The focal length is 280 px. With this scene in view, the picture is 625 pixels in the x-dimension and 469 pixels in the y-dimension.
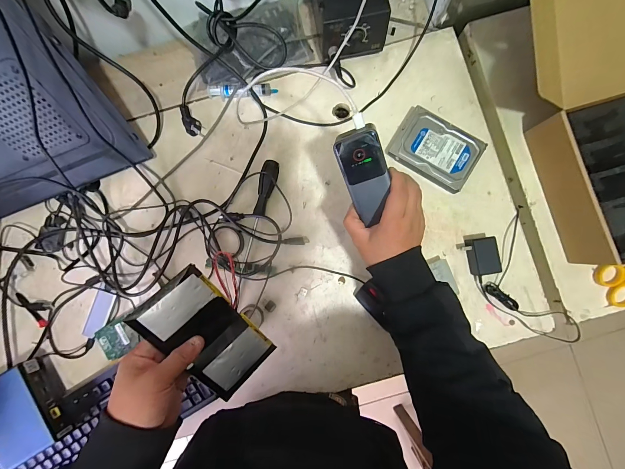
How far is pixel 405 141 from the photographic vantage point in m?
0.50

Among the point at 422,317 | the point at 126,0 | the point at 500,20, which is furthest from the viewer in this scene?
the point at 500,20

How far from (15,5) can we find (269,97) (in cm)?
33.6

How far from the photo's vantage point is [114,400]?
0.26 m

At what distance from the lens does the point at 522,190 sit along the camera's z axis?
1.704ft

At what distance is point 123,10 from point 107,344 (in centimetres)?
52.6

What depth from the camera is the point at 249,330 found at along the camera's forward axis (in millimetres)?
340

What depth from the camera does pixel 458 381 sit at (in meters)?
0.30

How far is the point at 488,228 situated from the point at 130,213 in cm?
66.7

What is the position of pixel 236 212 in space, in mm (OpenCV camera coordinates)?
(-139, -41, 517)

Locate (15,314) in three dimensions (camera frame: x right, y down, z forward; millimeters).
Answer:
(-545, 147, 515)

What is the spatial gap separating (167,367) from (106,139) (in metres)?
0.39

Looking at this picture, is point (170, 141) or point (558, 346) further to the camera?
point (558, 346)

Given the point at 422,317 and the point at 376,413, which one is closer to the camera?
the point at 422,317

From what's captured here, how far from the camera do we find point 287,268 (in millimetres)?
519

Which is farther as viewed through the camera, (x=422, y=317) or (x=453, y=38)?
(x=453, y=38)

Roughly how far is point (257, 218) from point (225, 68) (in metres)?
0.27

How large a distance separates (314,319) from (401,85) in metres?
0.46

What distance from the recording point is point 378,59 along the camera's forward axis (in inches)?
20.58

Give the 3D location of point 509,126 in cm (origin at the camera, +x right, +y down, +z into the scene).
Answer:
(36.0, -19.8, 51.5)

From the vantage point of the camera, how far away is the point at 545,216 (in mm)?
513

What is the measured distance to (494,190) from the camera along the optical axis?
510mm

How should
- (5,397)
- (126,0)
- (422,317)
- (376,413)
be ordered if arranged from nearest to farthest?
(422,317)
(126,0)
(5,397)
(376,413)
